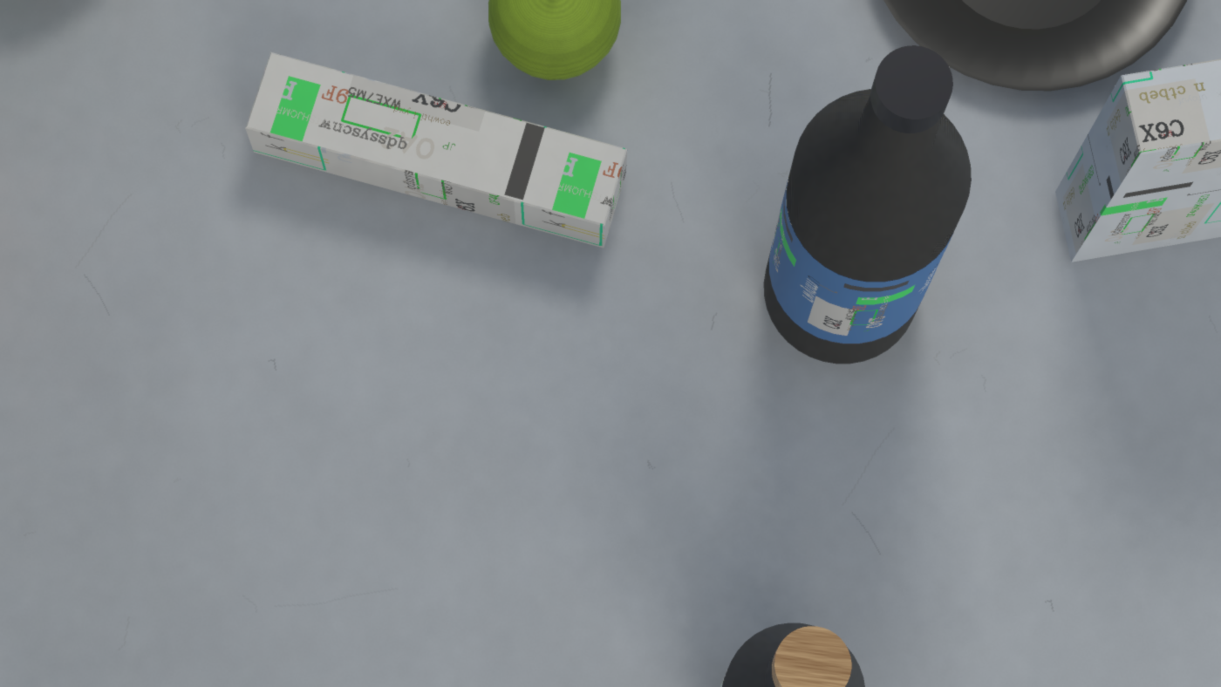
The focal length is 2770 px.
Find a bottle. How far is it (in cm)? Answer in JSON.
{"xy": [868, 212], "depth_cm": 114.1}
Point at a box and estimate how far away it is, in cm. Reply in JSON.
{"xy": [437, 149], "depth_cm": 132.6}
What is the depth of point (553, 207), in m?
1.32
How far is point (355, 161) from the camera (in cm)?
133.1
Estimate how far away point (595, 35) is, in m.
1.33
